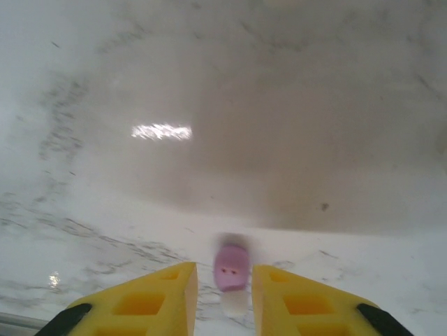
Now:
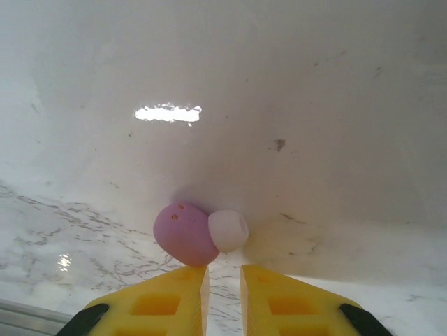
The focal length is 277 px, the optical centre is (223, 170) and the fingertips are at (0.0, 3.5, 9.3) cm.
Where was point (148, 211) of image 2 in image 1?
[209, 249]
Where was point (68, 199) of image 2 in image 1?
[145, 239]
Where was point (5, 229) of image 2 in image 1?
[78, 261]
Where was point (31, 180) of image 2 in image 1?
[117, 225]
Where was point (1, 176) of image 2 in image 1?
[91, 221]
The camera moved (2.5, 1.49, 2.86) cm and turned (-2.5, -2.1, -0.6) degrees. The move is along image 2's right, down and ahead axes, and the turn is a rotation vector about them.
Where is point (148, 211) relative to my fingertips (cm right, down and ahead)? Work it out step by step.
Match in image 1: (209, 249)
Lens distortion: small
With the camera's turn undone = (209, 249) rotated by (2.5, 2.1, 0.6) degrees = (219, 236)
Disparity in x = 219 - 148 = 71 px
Pixels from centre = 219 - 223 = -4 px
Depth = (focal length * move right - pixels from centre * move ahead) / disparity = (277 * 2.5 - (-4) * 2.86) / 71 = (692.5 - (-11.44)) / 71 = 703.94 / 71 = 9.9 cm
Right of the camera = (x - centre x) * depth / focal length = (148 - 223) * 9.9 / 277 = -2.7 cm
Down from the camera = (y - centre y) * depth / focal length = (211 - 170) * 9.9 / 277 = 1.5 cm
From the fingertips = (right, down, depth) - fingertips = (-2.7, 1.5, 9.9) - (0.0, 3.5, 9.3) = (-2.7, -2.0, 0.6) cm
Between the fingers? maybe
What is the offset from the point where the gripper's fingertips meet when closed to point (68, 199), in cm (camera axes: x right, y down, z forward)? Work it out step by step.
Match in image 1: (145, 239)
Lens distortion: small
With the camera's turn undone = (145, 239) rotated by (2.5, 2.1, 0.6) degrees = (156, 225)
Disparity in x = 156 - 68 = 88 px
Pixels from centre = 156 - 223 = -67 px
Depth = (focal length * move right - pixels from centre * move ahead) / disparity = (277 * 2.5 - (-67) * 2.86) / 88 = (692.5 - (-191.62)) / 88 = 884.12 / 88 = 10.0 cm
Right of the camera = (x - centre x) * depth / focal length = (68 - 223) * 10.0 / 277 = -5.6 cm
Down from the camera = (y - centre y) * depth / focal length = (199 - 170) * 10.0 / 277 = 1.0 cm
From the fingertips = (right, down, depth) - fingertips = (-5.6, 1.0, 10.0) - (0.0, 3.5, 9.3) = (-5.6, -2.5, 0.7) cm
Between the fingers? no
